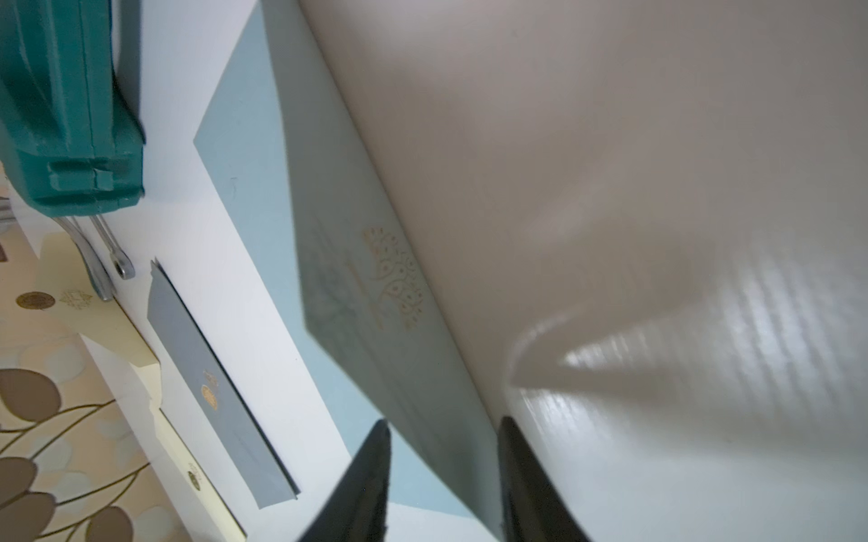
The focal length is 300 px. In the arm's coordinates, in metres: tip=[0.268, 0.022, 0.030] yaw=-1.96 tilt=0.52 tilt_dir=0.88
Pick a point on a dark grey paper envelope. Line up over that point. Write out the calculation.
Dark grey paper envelope: pixel (263, 473)
Where the gripper would land: (454, 420)
Error right in the image ≈ -0.203 m
Error up in the image ≈ -0.172 m
Image right, in the arm's axes = (cos(yaw), sin(yaw)) = (cos(-1.96), sin(-1.96)) = (-0.379, -0.925)
Image up, in the arm's axes = (-sin(yaw), cos(yaw)) = (0.925, -0.379)
Move = error right * image right + error up * image up = -0.203 * (-0.379, -0.925) + (-0.172) * (0.925, -0.379) = (-0.082, 0.253) m
Goal = tip + move = (0.268, 0.022) + (-0.082, 0.253) = (0.186, 0.275) m
Distance to move = sqrt((-0.082)^2 + 0.253^2) = 0.266 m
Lined up before moving (within 0.02 m)? 0.266 >= 0.02, so no
